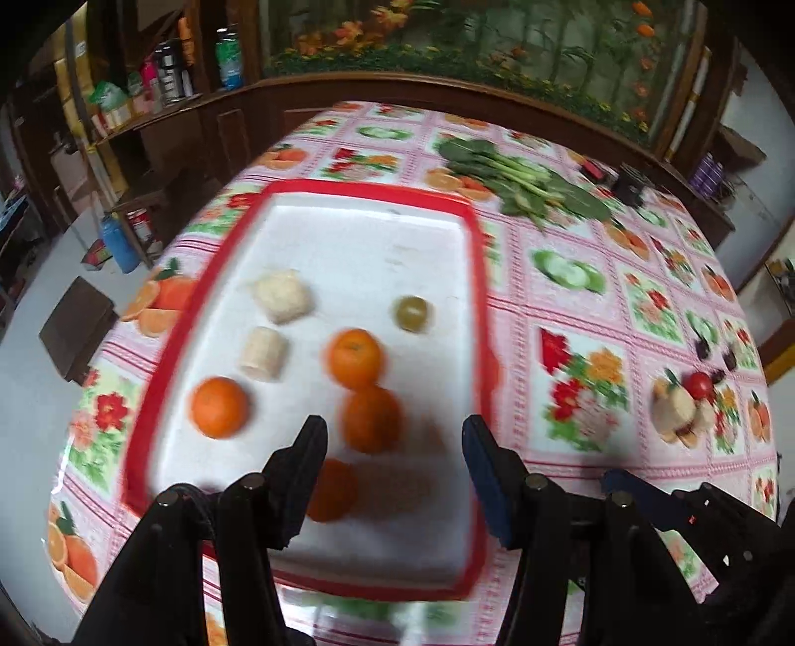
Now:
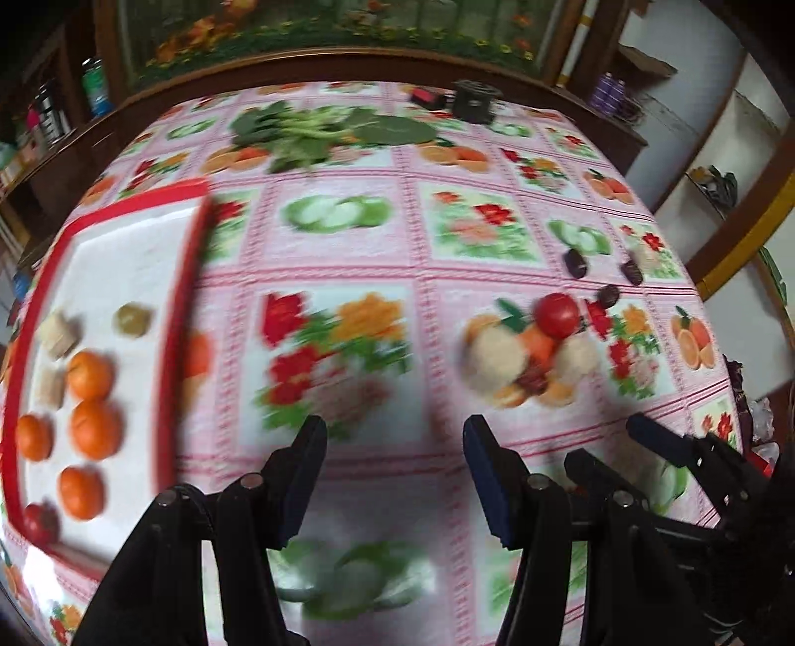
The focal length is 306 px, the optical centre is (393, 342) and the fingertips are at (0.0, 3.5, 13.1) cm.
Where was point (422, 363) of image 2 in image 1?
[633, 405]
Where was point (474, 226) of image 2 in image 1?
[649, 308]
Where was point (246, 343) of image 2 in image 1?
[530, 365]
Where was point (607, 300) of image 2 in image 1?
[716, 380]
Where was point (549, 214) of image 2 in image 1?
[685, 305]
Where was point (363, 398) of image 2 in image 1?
[606, 423]
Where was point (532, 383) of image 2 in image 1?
[684, 429]
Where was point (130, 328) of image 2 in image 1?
[406, 321]
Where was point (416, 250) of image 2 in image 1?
[624, 320]
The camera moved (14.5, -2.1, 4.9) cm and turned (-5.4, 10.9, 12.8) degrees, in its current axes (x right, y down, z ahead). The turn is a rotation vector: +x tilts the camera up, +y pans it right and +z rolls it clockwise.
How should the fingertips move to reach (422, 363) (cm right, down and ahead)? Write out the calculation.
In image 1: (633, 405)
Lens distortion: too large to triangulate
Depth by eye ≈ 17.5 cm
Right of the camera = (x - centre x) · depth / focal length = (422 - 393) · 17.5 / 306 = 1.7 cm
Down from the camera = (y - centre y) · depth / focal length = (363 - 342) · 17.5 / 306 = 1.2 cm
From the fingertips = (right, down, depth) - fingertips = (1.7, 1.2, 17.5) - (0.0, 3.5, 13.1) = (1.7, -2.3, 4.4) cm
Between the fingers? no
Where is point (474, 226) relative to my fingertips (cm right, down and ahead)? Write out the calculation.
In image 1: (649, 308)
Lens distortion: too large to triangulate
Depth by eye ≈ 23.5 cm
Right of the camera ≈ 6.7 cm
Down from the camera ≈ -9.6 cm
From the fingertips = (right, down, depth) - fingertips = (6.7, -9.6, 23.5) - (0.0, 3.5, 13.1) = (6.7, -13.1, 10.4) cm
Between the fingers? no
